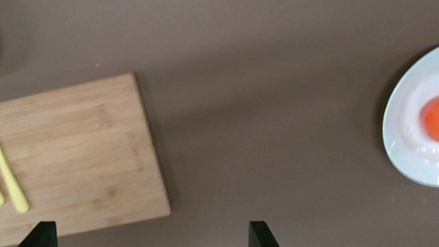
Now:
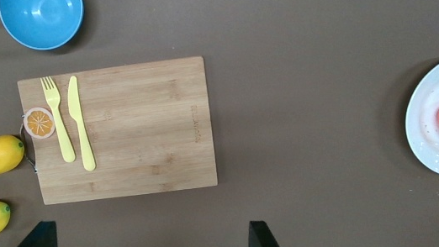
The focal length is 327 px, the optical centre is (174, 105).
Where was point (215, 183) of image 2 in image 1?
[167, 212]
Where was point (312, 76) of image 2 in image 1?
[268, 83]
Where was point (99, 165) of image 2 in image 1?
[34, 204]
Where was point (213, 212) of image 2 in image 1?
[170, 241]
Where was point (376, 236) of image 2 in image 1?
out of view
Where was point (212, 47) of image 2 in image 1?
[144, 60]
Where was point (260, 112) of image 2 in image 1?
[210, 129]
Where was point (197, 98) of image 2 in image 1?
[132, 123]
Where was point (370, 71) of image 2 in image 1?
[338, 71]
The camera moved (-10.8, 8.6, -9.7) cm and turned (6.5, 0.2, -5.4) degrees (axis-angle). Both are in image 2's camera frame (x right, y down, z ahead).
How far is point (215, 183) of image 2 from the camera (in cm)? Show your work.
Match in image 1: (167, 212)
Lens distortion: small
Corrected for the turn = (167, 212) rotated by (-6.5, -0.2, 5.4) degrees = (153, 254)
Parallax in y = 254 - 183 = 71 px
Pixels from centre = 254 - 105 = 149 px
Depth = (focal length × move down - pixels from centre × move ahead) / parallax = (327 × 8.6 - 149 × (-9.7)) / 71 = (2812.2 - (-1445.3)) / 71 = 4257.5 / 71 = 60.0 cm
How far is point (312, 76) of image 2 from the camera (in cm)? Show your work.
Match in image 1: (268, 83)
Lens distortion: small
Corrected for the turn = (268, 83) rotated by (-6.5, -0.2, 5.4) degrees = (267, 129)
Parallax in y = 129 - 76 = 53 px
Pixels from centre = 129 - 105 = 24 px
Depth = (focal length × move down - pixels from centre × move ahead) / parallax = (327 × 8.6 - 24 × (-9.7)) / 53 = (2812.2 - (-232.8)) / 53 = 3045 / 53 = 57.5 cm
